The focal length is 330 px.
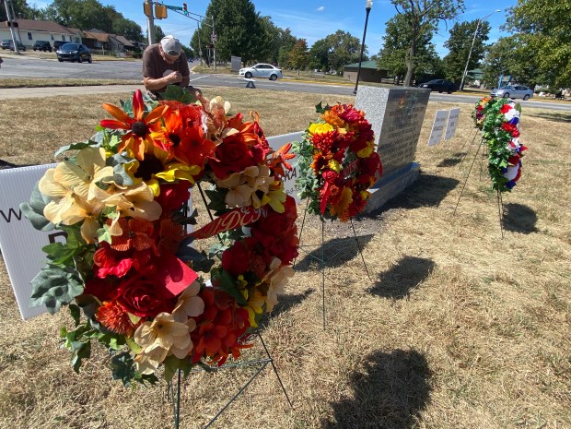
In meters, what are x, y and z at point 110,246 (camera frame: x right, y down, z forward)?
(-0.51, 0.09, 0.96)

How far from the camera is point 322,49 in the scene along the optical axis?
77.2 m

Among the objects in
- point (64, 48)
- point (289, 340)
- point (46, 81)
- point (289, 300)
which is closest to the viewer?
point (289, 340)

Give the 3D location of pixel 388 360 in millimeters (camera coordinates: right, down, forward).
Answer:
(766, 1086, 2475)

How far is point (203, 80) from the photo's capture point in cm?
2214

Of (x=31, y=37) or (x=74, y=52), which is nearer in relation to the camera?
(x=74, y=52)

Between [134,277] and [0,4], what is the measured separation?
96.5 metres

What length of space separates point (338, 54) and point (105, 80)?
2926 inches

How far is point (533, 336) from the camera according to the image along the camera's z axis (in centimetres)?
280

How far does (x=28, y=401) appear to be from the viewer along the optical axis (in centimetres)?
196

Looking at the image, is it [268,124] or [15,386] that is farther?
[268,124]

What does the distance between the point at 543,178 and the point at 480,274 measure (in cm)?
516

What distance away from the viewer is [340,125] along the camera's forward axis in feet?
9.00

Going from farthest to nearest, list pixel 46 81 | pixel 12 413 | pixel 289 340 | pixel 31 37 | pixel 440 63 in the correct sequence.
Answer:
pixel 31 37
pixel 440 63
pixel 46 81
pixel 289 340
pixel 12 413

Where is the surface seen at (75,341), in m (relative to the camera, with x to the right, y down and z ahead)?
(-0.71, 0.43, 1.12)

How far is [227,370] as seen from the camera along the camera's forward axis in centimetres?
228

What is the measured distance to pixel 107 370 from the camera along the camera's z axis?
220 centimetres

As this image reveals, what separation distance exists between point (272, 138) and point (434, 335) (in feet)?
8.04

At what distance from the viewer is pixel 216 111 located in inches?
44.5

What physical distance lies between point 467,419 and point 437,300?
1194mm

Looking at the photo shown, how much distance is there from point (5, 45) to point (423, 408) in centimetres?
5828

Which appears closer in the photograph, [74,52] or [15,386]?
[15,386]

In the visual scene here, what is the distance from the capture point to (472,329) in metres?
2.83
